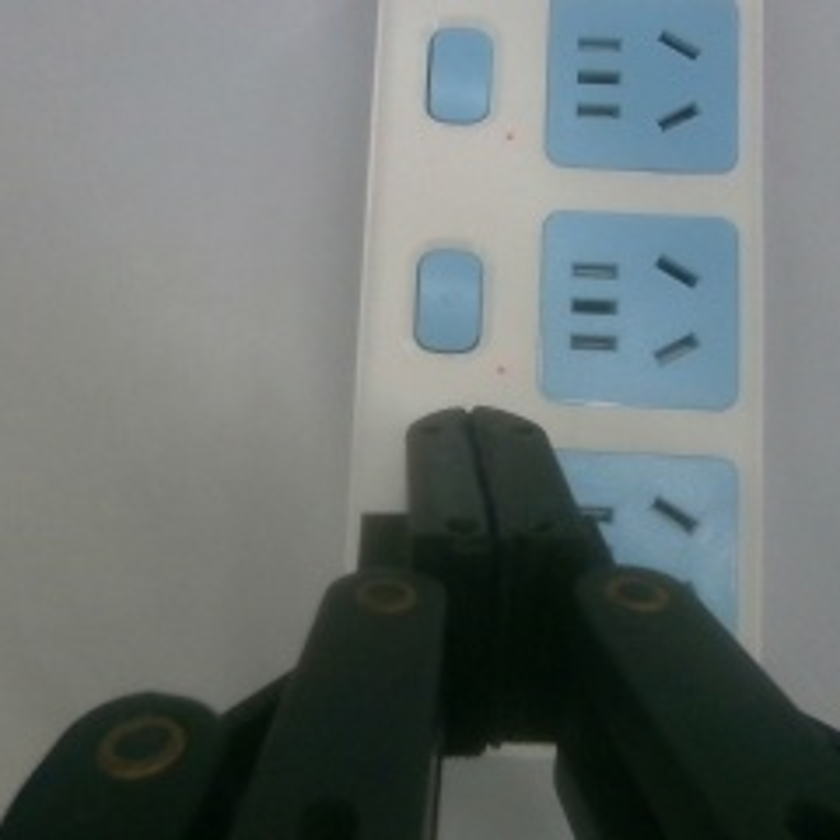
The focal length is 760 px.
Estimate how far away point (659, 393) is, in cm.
13.1
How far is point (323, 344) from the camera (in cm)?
16.4
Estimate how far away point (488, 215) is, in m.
0.14
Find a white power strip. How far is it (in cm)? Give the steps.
Pixel: (565, 278)
Edge pixels: (363, 311), (762, 325)
Span in pixels = √((762 - 363)² + (325 - 311)²) = 399 px
Actual span ≈ 7.0 cm
Distance from the camera = focal length · actual span / span in pixels = 760 · 7.0 / 399 = 13.3 cm
